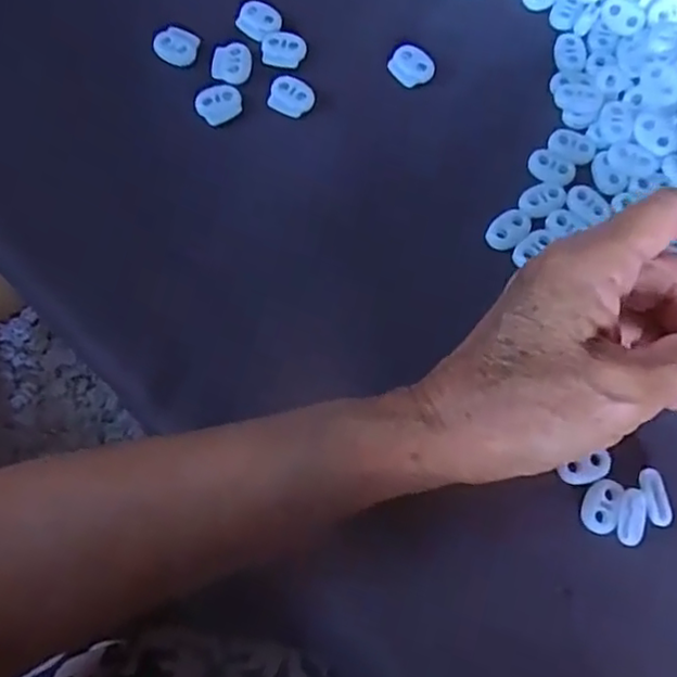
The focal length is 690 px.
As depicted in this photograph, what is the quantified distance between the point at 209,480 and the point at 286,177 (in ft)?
0.511

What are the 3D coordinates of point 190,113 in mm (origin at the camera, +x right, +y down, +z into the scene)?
(-73, -111, 339)

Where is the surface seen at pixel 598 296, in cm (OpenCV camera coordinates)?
(8.6, -1.4, 22.7)

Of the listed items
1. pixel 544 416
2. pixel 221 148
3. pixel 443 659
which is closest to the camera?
pixel 544 416

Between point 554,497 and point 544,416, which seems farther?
point 554,497

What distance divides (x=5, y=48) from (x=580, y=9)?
0.288 m

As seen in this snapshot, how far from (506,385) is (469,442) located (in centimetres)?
2.2

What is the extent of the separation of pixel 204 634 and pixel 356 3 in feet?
1.056

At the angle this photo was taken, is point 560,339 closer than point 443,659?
Yes

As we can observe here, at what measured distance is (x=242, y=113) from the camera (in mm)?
341

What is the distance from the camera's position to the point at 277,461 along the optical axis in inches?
9.31

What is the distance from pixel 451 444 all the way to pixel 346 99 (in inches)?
7.80

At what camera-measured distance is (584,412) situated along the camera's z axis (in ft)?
0.712

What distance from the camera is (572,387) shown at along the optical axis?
8.55 inches

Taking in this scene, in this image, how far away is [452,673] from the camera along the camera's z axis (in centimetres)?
27.0

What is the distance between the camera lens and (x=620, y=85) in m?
0.340

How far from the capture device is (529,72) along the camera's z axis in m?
0.348

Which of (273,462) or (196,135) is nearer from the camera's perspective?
(273,462)

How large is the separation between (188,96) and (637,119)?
0.218 metres

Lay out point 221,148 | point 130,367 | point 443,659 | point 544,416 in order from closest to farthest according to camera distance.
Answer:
point 544,416 → point 443,659 → point 130,367 → point 221,148

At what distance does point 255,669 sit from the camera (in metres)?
0.305

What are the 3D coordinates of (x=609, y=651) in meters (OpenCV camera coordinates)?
(0.106, 0.122, 0.268)

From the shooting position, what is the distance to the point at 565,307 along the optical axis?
22.4 cm
